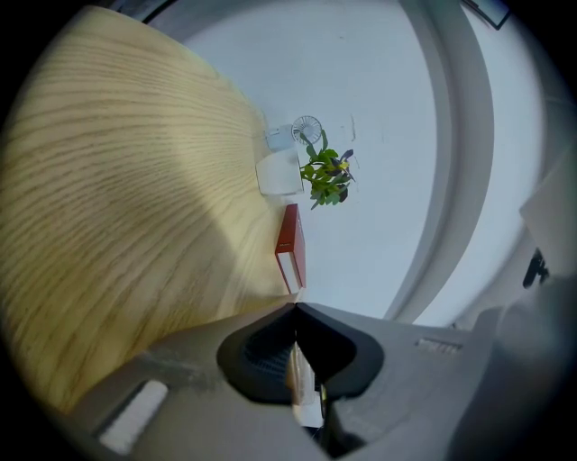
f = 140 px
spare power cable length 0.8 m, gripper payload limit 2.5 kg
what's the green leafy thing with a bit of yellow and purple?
a flowering plant
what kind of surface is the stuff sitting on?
It's a light wood-grain tabletop against a white wall.
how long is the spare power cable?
0.8 m
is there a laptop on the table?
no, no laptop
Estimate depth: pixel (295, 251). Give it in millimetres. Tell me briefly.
Looks like 251 mm.
